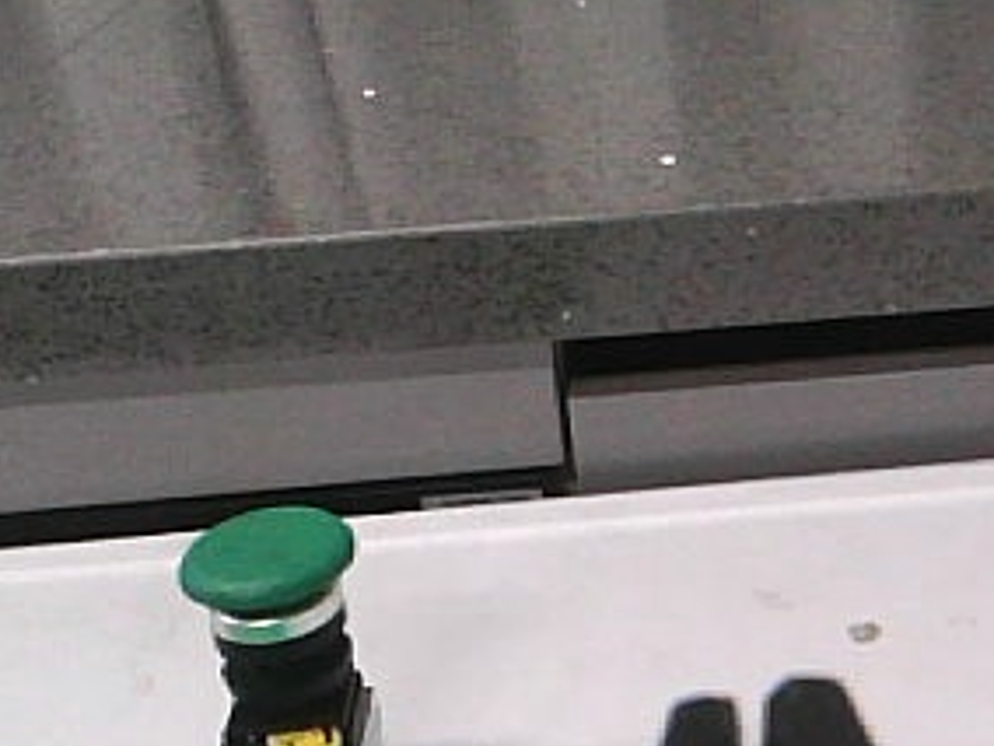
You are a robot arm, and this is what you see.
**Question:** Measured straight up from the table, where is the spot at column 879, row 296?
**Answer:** 6.6cm

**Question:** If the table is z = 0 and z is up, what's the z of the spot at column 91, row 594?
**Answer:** 0.0cm

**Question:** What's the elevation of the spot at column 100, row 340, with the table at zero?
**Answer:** 7.3cm

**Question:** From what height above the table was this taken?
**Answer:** 27.1cm

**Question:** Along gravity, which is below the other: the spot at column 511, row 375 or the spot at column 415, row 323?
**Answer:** the spot at column 511, row 375

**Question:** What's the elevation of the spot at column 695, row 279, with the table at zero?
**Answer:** 7.7cm

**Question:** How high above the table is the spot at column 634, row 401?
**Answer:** 3.1cm

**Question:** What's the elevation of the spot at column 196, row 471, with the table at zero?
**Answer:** 1.9cm

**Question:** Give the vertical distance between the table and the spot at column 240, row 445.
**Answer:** 2.7cm

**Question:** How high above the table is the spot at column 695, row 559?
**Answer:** 0.0cm

